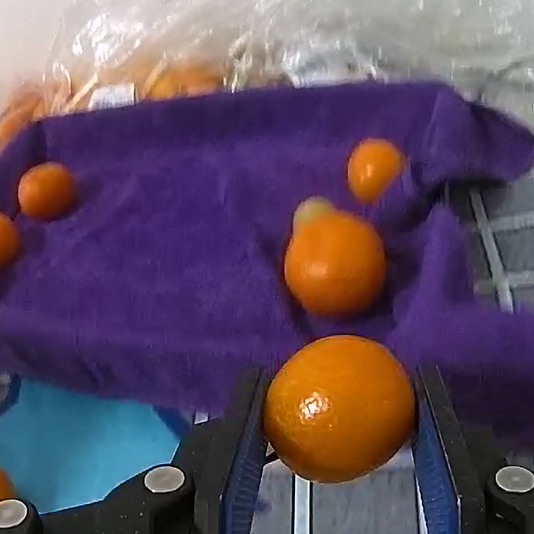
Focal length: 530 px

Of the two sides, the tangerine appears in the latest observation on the right.
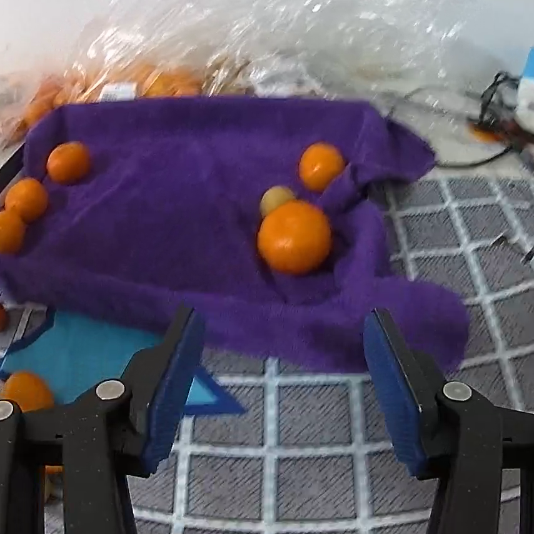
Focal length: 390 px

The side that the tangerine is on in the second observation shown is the left.
